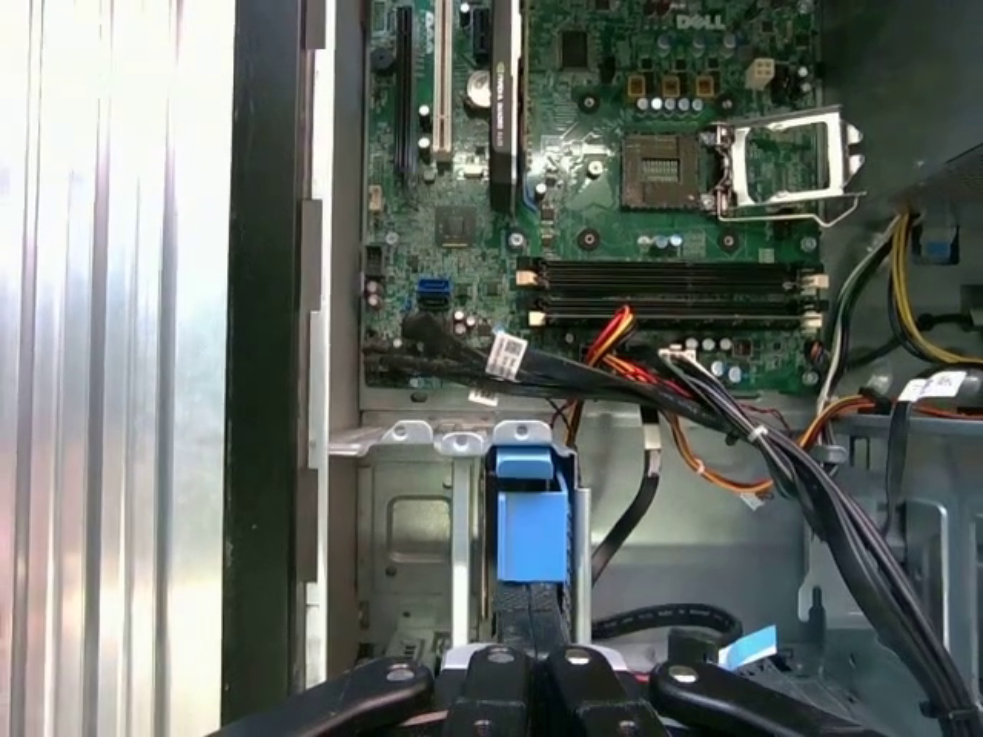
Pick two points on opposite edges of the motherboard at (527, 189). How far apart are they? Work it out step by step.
Physical size ≈ 22.2 cm
Opposite edges: (366, 186), (794, 196)
Apparent size = √((794 - 366)² + (196 - 186)²) = 428 px
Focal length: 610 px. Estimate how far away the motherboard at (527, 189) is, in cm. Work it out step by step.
Distance from the camera = focal length × physical size / apparent size = 610 × 22.2 / 428 = 31.6 cm
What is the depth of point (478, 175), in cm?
32.5
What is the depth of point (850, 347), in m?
0.33
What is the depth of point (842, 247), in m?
0.34
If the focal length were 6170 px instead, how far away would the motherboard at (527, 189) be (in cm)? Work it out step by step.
Distance from the camera = focal length × physical size / apparent size = 6170 × 22.2 / 428 = 320.0 cm
